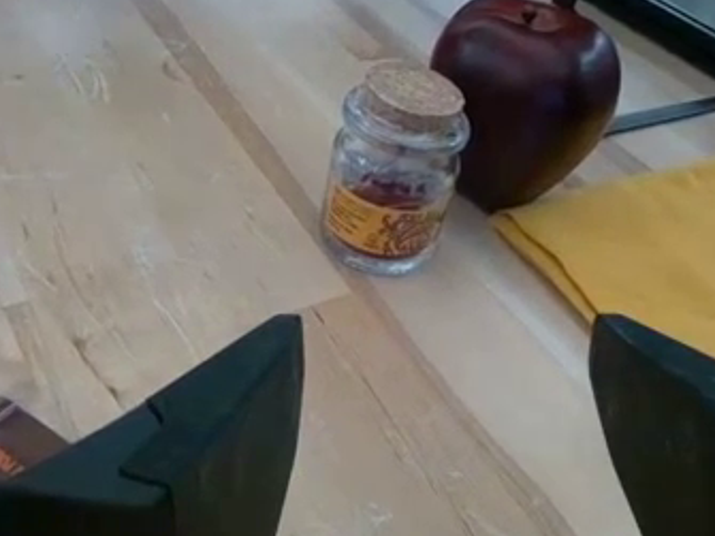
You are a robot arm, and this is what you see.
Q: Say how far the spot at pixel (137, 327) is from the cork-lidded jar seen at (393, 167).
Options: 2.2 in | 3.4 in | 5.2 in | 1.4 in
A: 3.4 in
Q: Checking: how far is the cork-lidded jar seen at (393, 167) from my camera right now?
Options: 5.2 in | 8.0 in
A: 8.0 in
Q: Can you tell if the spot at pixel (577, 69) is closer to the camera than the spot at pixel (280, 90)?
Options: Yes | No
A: Yes
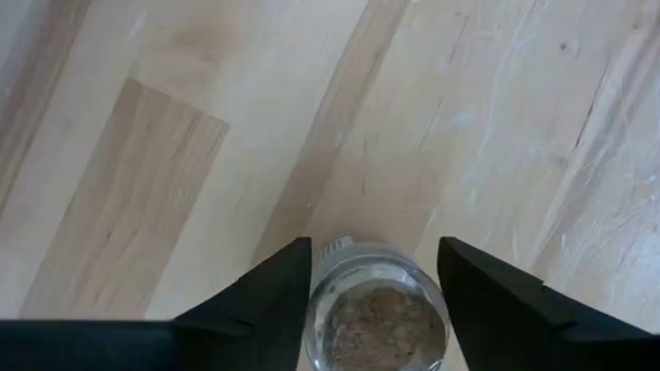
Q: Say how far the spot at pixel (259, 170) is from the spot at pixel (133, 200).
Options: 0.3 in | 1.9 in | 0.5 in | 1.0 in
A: 1.9 in
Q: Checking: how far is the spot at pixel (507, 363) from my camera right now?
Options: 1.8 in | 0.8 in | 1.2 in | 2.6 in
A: 2.6 in
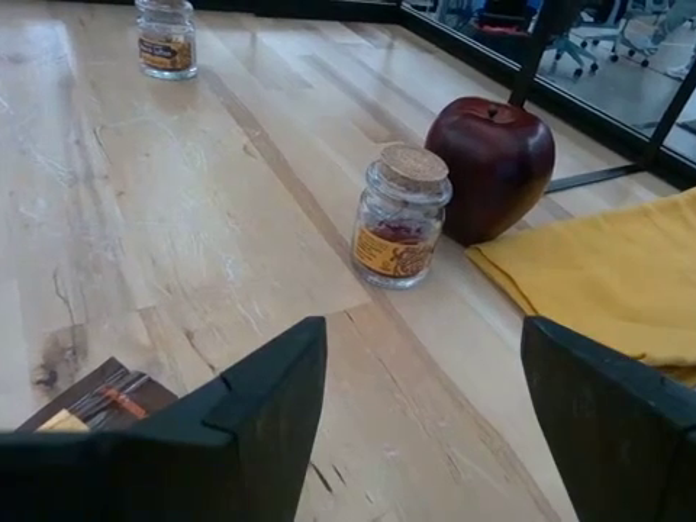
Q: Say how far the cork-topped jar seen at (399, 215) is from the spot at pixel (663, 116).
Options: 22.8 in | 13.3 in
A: 13.3 in
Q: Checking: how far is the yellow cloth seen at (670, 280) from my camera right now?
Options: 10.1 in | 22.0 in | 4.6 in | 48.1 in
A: 10.1 in
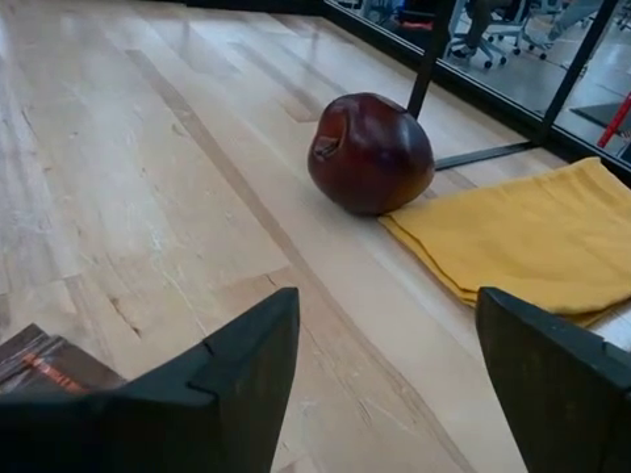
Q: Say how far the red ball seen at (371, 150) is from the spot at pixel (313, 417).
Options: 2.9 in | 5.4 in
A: 5.4 in
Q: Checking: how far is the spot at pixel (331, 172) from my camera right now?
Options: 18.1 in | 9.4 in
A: 9.4 in
